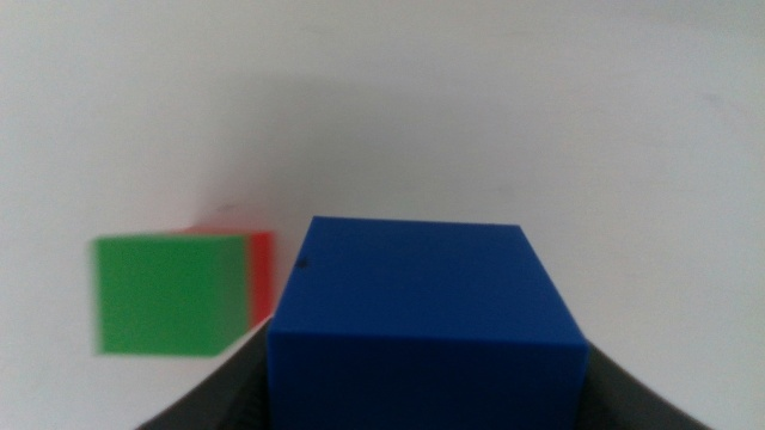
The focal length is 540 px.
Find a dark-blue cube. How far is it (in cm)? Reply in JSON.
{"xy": [426, 339], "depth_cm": 8.9}
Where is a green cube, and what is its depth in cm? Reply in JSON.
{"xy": [171, 276], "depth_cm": 21.0}
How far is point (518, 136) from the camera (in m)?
0.315
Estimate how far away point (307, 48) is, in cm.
31.9
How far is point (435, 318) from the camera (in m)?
0.096
